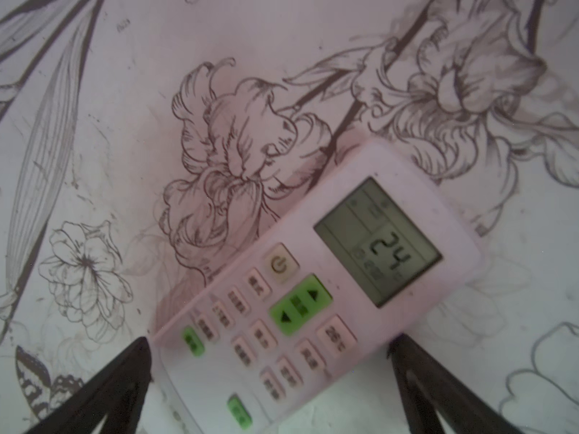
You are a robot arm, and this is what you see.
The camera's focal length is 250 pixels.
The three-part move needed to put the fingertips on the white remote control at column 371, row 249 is 0.037 m right, 0.037 m up and 0.010 m forward.
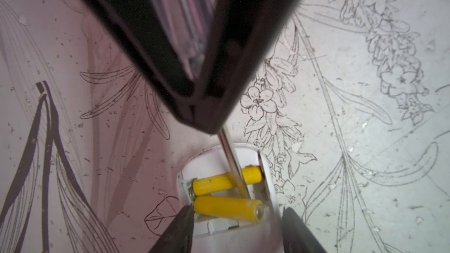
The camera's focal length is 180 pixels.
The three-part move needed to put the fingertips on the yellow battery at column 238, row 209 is 0.002 m right, 0.008 m up and 0.001 m back.
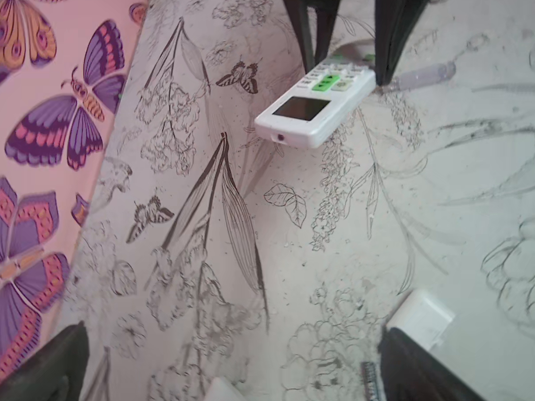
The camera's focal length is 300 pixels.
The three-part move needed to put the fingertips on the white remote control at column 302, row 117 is 0.052 m right, 0.029 m up and 0.139 m forward.
